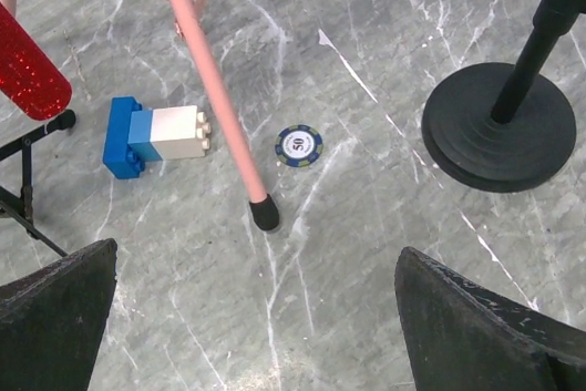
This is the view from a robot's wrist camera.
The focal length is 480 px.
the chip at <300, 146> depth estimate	402 millimeters
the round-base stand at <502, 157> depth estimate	359 millimeters
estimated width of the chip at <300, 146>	40 millimeters
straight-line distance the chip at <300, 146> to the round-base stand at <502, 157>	156 millimeters
